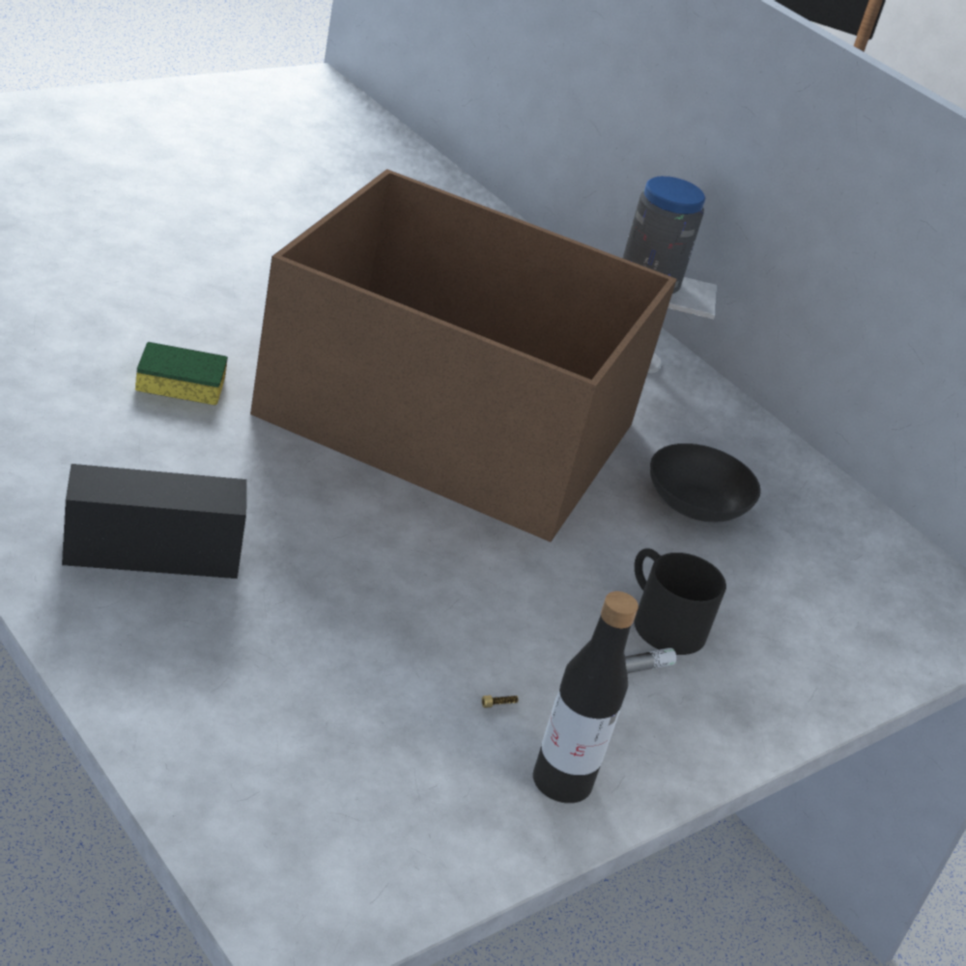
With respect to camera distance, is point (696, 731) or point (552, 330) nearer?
point (696, 731)

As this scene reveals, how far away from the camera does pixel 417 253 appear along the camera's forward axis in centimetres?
206.2

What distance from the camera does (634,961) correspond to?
2.15 m

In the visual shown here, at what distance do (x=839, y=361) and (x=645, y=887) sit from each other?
31.40 inches

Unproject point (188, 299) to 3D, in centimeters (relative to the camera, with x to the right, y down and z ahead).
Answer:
(-38.9, -24.2, 210.0)

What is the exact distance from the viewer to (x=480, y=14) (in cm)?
245.4

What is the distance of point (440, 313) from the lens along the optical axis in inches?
82.44

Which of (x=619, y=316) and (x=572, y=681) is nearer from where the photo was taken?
(x=572, y=681)

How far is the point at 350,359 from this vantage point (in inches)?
71.67

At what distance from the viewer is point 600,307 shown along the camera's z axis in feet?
6.55

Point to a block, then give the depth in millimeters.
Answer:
(154,522), 1620 millimeters

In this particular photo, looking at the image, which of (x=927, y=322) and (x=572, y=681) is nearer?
(x=572, y=681)

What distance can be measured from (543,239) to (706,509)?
1.307 feet

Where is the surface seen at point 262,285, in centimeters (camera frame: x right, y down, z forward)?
(-30.1, -27.0, 216.6)

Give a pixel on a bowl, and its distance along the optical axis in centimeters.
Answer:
(703, 482), 198.7 centimeters

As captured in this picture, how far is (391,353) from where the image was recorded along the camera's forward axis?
179.3 centimetres

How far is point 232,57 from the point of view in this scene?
4.29 metres

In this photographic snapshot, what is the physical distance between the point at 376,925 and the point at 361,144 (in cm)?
154.0

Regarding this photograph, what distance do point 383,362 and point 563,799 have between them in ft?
1.83
